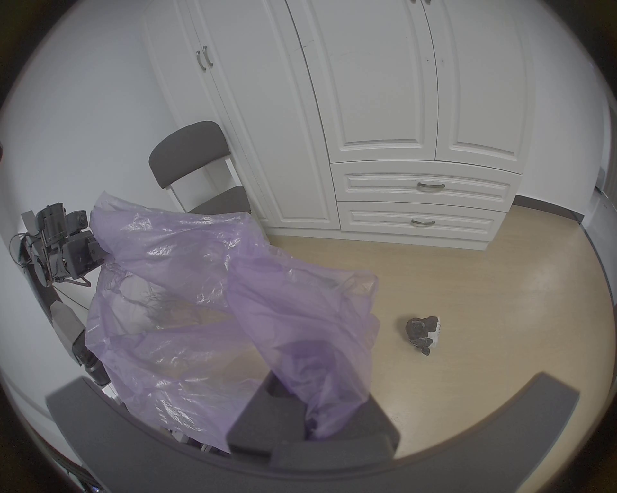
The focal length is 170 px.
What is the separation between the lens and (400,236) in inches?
30.33

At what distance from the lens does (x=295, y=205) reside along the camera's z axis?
85.4 cm

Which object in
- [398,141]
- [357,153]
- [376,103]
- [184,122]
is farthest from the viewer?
[184,122]

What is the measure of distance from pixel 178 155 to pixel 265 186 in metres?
0.455

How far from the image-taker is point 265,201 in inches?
35.47

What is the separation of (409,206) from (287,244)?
702mm

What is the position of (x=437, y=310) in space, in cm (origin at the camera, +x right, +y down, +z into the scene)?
(50.9, 25.1, 53.4)

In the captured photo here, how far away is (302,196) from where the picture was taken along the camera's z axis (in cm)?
79.6

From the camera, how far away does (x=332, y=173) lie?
0.653 metres

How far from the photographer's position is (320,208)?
0.818 meters

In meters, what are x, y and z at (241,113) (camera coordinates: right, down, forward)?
(-0.283, -0.560, 0.552)

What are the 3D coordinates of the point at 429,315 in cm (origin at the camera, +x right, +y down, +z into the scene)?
(47.0, 26.5, 53.4)

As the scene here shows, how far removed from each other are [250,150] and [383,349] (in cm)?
98.9

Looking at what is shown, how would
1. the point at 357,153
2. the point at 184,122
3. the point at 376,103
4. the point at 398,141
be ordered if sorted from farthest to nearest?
the point at 184,122 → the point at 357,153 → the point at 398,141 → the point at 376,103

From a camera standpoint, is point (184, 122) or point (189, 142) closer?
point (189, 142)

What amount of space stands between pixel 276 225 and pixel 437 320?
3.056 ft

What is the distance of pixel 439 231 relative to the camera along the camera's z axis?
2.144 feet

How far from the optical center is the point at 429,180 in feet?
1.699

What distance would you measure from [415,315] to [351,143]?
2.275 feet

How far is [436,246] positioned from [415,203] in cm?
29.2

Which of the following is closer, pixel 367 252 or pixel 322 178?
pixel 322 178

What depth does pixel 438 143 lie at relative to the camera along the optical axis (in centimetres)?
41.6

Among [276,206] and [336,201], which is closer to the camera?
[336,201]
